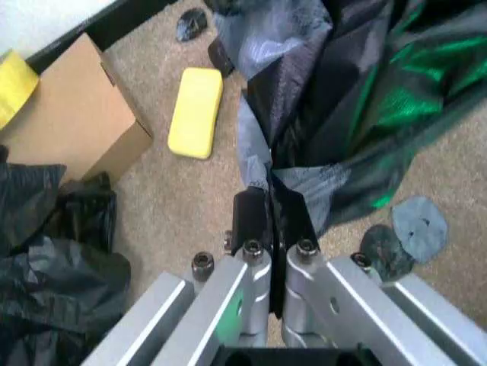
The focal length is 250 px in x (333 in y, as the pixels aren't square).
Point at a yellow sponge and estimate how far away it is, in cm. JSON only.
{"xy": [192, 131], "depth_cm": 37.9}
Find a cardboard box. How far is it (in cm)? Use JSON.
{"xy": [78, 123], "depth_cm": 38.0}
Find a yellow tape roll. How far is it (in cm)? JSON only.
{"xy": [19, 80], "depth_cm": 38.0}
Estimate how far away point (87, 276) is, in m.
0.30
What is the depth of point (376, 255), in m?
0.32
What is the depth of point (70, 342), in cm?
29.4
